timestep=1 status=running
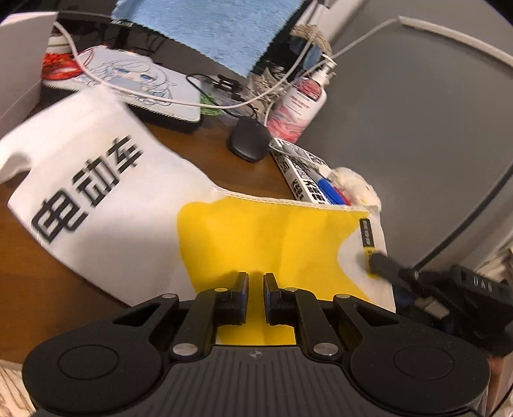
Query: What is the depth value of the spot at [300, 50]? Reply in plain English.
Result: The depth is 41.9 centimetres.
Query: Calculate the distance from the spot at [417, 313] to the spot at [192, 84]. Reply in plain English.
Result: I get 42.0 centimetres.
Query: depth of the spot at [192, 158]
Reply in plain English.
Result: It's 25.0 centimetres away.
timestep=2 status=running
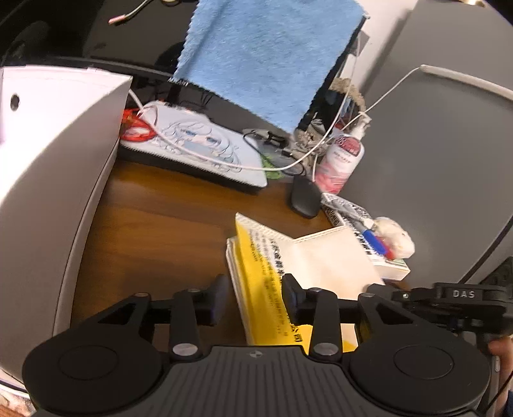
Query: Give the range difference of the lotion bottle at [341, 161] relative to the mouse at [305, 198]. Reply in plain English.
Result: Roughly 7.5 centimetres farther from the camera.
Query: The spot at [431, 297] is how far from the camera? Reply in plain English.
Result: Its depth is about 15.9 centimetres.
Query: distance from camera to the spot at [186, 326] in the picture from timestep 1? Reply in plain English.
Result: Its depth is about 7.1 centimetres.
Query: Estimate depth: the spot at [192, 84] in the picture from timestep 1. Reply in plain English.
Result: 31.9 centimetres, roughly.
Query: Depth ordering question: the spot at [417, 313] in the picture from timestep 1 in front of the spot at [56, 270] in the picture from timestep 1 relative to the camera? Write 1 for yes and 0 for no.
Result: 0
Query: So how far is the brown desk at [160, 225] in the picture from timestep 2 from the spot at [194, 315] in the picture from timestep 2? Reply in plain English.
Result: Looks like 16.8 centimetres.
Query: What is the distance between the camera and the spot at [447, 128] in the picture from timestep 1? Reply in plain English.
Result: Close to 25.5 centimetres.
